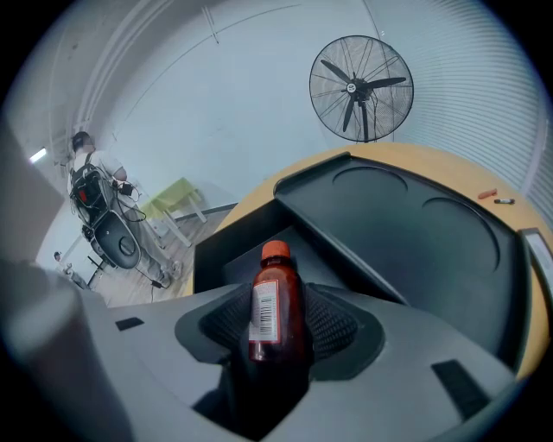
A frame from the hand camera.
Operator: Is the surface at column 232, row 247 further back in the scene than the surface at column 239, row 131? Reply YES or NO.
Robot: NO
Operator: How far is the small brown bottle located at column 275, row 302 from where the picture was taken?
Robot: about 7.9 cm
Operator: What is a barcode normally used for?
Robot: It is scanned to identify a product, such as at a checkout or in stock tracking.
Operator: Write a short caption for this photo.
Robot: A gripper holds a small capped item above a table while someone wearing a backpack stands in the background.
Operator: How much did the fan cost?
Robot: The photo doesn't show the fan's price, so I can't tell.
